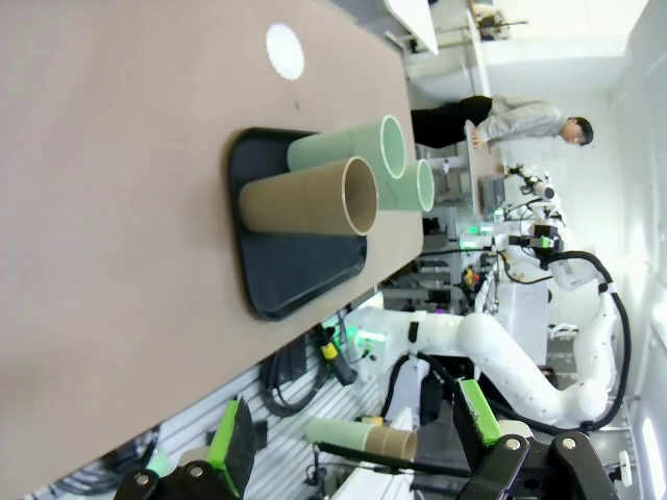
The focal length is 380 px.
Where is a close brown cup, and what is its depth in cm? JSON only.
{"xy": [329, 198], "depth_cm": 38.4}
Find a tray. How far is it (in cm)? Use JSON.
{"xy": [288, 270], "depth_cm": 55.5}
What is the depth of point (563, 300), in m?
4.39
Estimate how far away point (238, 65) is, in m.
0.46
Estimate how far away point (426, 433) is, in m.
3.54
